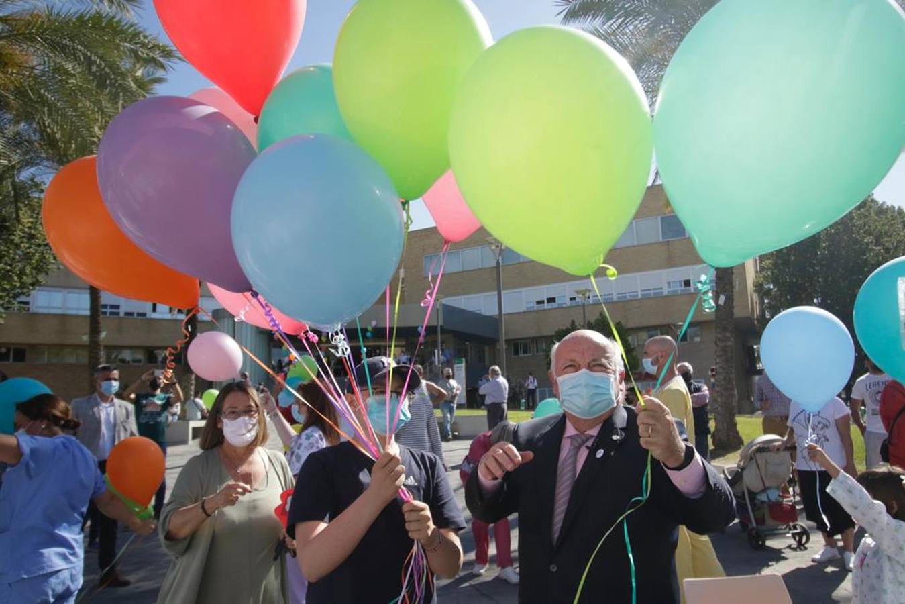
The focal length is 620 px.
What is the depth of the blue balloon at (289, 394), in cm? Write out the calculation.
Opposite edges: (294, 378), (283, 407)
Real size ~ 32.9 cm
Size in pixels = sqrt((294 - 283)**2 + (407 - 378)**2) = 31 px
Distance = focal length * real size / size in pixels = 620 * 32.9 / 31 = 658.0 cm
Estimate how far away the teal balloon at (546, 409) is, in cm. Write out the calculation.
Opposite edges: (532, 416), (561, 409)
Real size ~ 26.7 cm
Size in pixels = sqrt((561 - 532)**2 + (416 - 409)**2) = 30 px
Distance = focal length * real size / size in pixels = 620 * 26.7 / 30 = 551.8 cm
